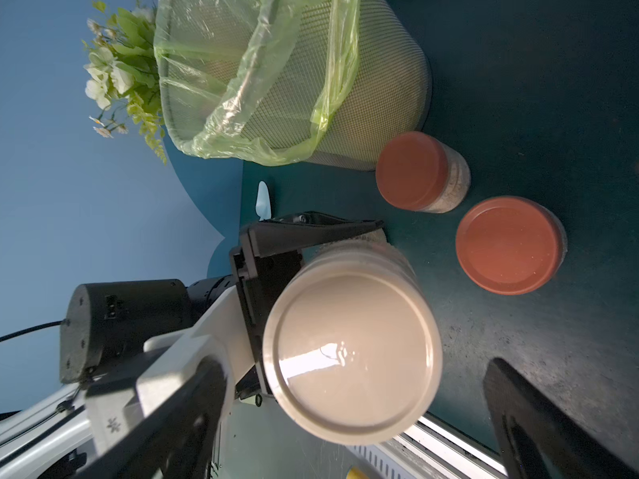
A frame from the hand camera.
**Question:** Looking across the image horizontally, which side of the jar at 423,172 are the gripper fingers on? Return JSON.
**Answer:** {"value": "left"}

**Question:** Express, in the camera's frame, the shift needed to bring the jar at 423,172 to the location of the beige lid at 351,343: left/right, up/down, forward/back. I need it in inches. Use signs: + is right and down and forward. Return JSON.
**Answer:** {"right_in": -3.1, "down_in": 3.9, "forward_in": -6.9}

